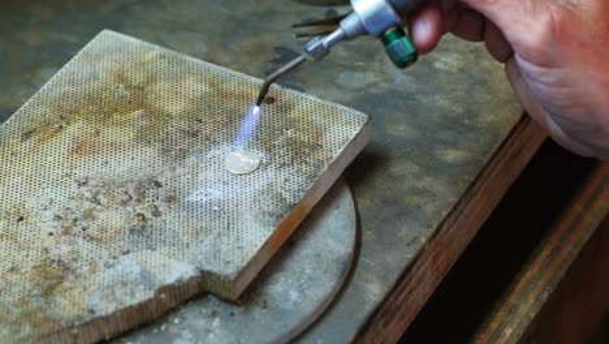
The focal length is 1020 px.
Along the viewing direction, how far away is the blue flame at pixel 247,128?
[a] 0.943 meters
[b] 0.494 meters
[b] 0.494 meters

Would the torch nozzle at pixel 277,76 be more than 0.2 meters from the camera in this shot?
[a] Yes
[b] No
[a] Yes

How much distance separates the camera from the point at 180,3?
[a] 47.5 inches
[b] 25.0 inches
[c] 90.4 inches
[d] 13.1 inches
[b] 25.0 inches

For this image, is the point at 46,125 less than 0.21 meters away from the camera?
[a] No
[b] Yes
[a] No

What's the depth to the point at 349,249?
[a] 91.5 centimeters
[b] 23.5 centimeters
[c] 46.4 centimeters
[c] 46.4 centimeters

